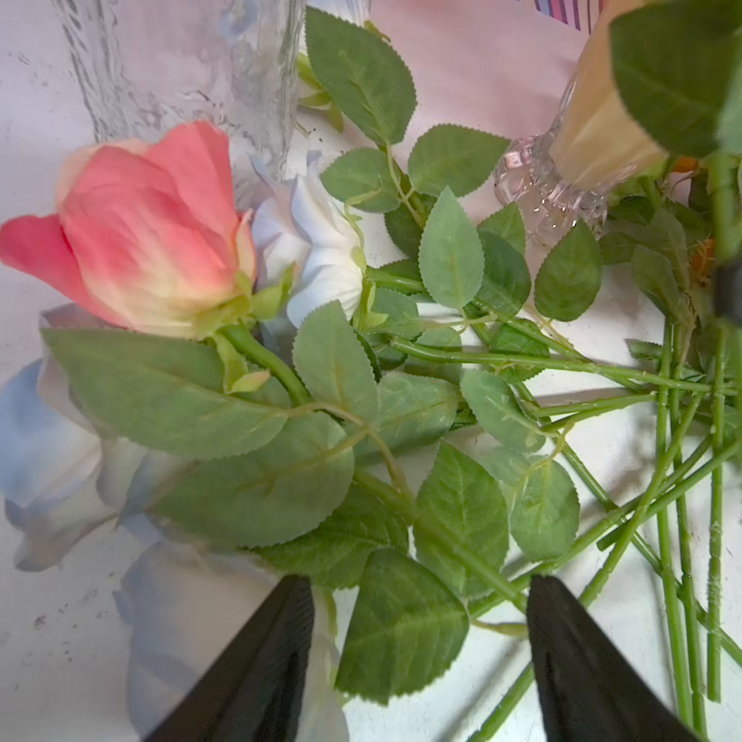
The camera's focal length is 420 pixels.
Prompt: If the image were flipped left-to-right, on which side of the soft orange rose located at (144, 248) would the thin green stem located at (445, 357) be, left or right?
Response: left

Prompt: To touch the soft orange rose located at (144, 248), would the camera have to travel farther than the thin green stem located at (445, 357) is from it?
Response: no

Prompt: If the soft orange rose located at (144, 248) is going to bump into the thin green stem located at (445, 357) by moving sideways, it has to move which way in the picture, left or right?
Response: right

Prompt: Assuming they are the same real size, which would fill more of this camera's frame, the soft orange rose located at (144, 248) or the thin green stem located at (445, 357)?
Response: the soft orange rose

